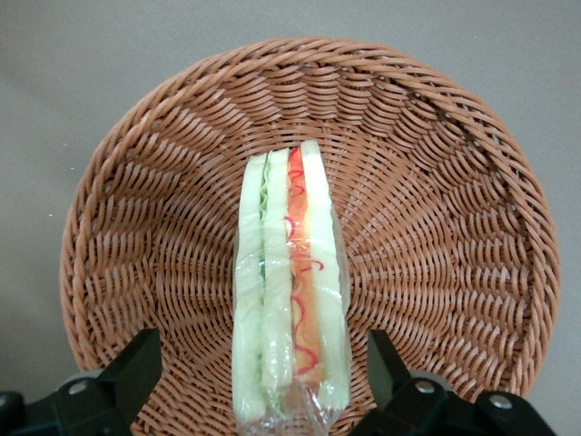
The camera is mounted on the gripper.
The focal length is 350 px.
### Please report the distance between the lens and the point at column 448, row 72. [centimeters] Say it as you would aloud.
Twenty-four centimetres

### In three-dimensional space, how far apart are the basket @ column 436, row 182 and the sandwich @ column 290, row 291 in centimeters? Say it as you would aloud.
Fourteen centimetres

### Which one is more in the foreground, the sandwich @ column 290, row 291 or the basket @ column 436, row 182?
The sandwich

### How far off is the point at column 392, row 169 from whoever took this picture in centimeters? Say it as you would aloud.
Twenty-four centimetres

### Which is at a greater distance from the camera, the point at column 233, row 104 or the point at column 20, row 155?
The point at column 20, row 155

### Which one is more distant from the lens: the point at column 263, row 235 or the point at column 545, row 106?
The point at column 545, row 106

